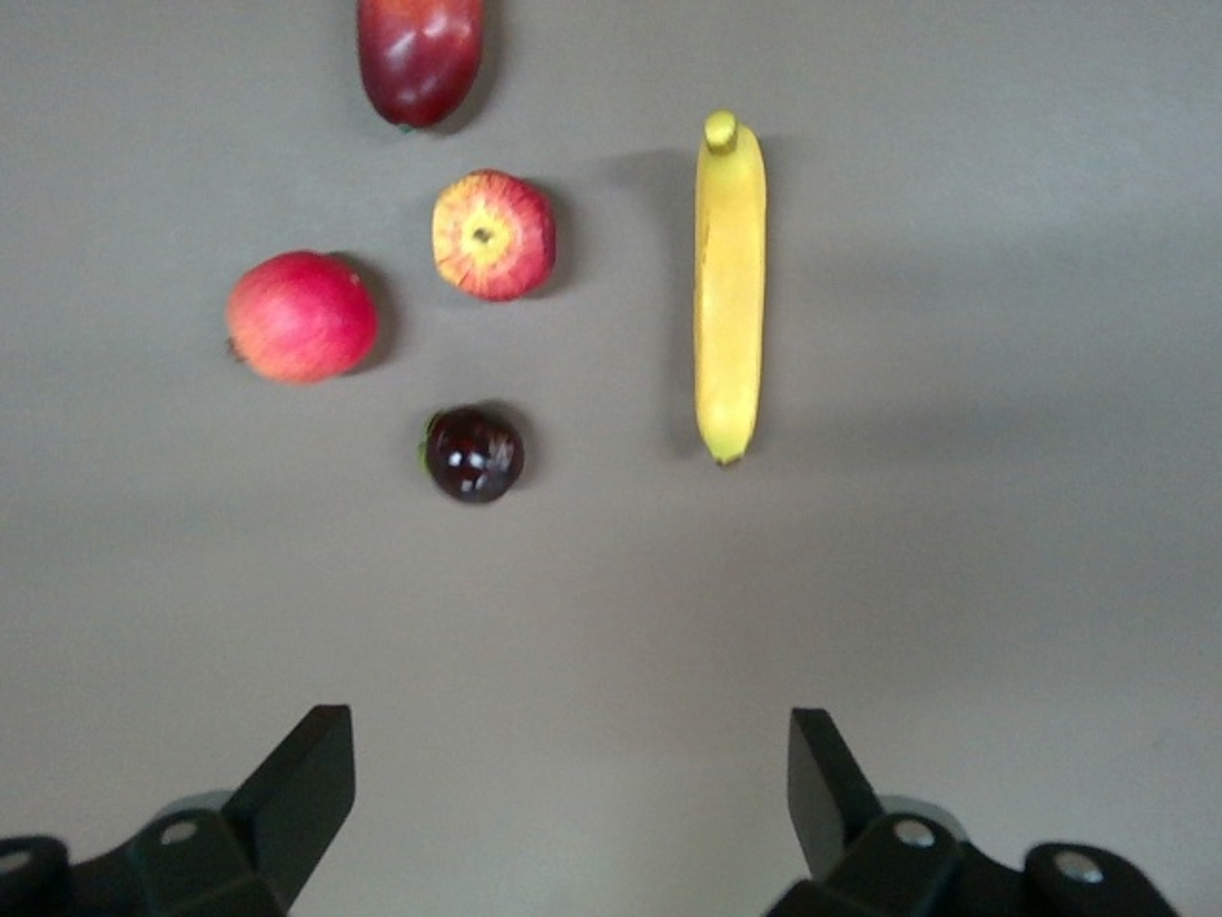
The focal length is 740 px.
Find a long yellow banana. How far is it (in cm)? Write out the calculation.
Pixel: (732, 191)
Opposite edges: (726, 463), (732, 113)
Apparent span = sqrt((732 - 726)^2 + (463 - 113)^2) = 350 px
Physical span: about 18.9 cm
Distance = focal length * physical span / apparent span = 740 * 18.9 / 350 = 40.0 cm
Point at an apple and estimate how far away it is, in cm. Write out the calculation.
Pixel: (493, 224)
Opposite edges: (493, 170), (493, 300)
Apparent span = 300 - 170 = 130 px
Physical span: about 6.7 cm
Distance = focal length * physical span / apparent span = 740 * 6.7 / 130 = 38.1 cm
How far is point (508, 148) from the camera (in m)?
0.436
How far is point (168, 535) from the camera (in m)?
0.518
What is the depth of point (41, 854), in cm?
9.8
